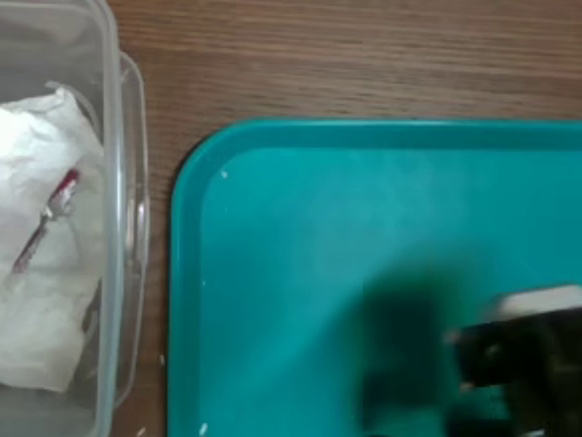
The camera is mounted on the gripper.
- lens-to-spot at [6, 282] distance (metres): 0.286
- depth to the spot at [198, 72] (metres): 0.342
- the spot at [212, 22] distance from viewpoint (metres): 0.343
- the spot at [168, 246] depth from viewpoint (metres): 0.338
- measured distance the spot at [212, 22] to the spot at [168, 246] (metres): 0.122
